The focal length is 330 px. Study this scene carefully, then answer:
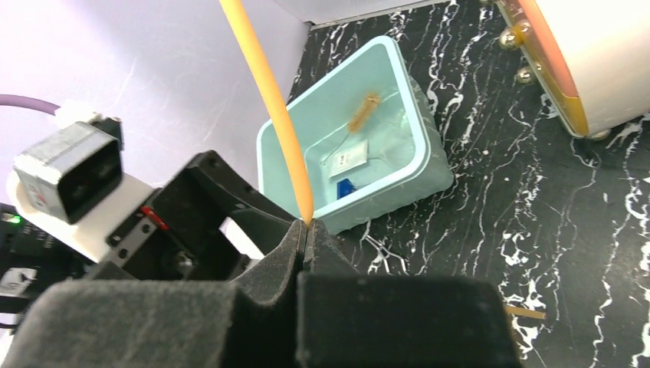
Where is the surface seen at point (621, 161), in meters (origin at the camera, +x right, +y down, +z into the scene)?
(0.322, -0.028, 0.357)

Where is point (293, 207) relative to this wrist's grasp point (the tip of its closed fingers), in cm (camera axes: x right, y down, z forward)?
(-4.7, 1.7, 43.3)

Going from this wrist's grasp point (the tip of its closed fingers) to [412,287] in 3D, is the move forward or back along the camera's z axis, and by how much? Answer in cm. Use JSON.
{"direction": "back", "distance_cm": 11.6}

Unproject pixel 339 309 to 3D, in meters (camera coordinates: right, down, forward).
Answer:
(0.001, 0.012, 0.032)

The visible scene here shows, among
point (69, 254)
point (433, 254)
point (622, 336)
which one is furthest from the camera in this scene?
point (433, 254)

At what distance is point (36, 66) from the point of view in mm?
541

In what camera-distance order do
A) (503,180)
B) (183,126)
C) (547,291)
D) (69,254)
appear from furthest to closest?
(183,126) > (503,180) > (547,291) > (69,254)

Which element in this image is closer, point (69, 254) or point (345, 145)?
point (69, 254)

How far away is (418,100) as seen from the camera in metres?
0.452

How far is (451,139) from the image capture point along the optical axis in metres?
0.499

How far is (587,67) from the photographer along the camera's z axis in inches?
8.96

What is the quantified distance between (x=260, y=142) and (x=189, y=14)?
1.107ft

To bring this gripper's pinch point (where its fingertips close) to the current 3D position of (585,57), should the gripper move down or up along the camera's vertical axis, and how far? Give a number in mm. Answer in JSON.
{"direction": "up", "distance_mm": 106}

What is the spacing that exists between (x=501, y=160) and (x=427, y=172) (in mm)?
123

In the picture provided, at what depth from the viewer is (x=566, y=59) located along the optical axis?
227 millimetres

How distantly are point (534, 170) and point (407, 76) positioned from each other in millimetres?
198

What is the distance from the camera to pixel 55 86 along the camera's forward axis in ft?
1.845

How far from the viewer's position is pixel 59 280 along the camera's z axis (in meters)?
0.215

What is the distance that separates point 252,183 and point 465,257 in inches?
22.55

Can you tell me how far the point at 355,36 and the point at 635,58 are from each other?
1.824 ft

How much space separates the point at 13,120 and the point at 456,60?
723 millimetres

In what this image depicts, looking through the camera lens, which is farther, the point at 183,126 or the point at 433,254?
the point at 183,126

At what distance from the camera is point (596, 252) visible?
13.90 inches

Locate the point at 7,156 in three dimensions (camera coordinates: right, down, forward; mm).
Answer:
(-523, -52, 540)

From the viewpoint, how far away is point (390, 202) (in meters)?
0.477

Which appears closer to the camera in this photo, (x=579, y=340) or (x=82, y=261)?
(x=82, y=261)

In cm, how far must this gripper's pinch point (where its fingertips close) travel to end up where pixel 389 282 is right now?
11.6
